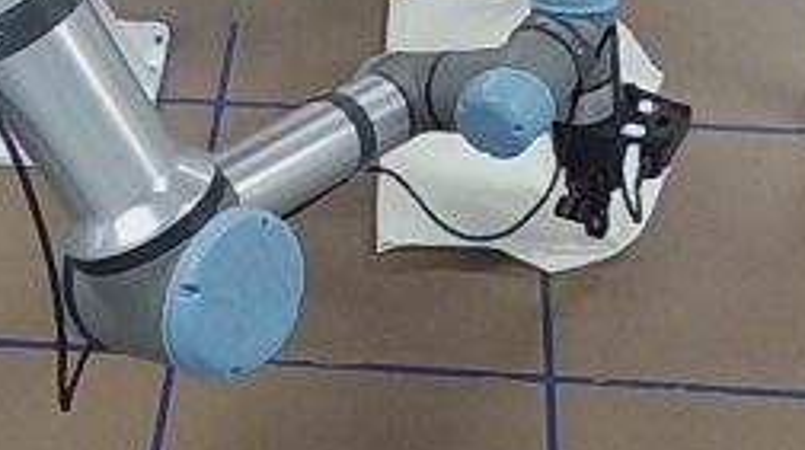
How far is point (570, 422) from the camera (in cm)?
121.0
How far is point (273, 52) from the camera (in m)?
1.545
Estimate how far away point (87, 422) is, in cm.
120.6
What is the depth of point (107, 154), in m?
0.721
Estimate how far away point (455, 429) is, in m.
1.205
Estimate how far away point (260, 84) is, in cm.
151.2
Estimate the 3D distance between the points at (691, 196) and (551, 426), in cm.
38.5
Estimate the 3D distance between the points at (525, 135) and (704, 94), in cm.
60.5
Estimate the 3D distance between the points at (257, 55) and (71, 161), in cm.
87.9
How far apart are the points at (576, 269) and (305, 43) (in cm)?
50.6
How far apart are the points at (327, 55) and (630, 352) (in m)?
0.583
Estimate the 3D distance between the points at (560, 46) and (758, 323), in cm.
43.7
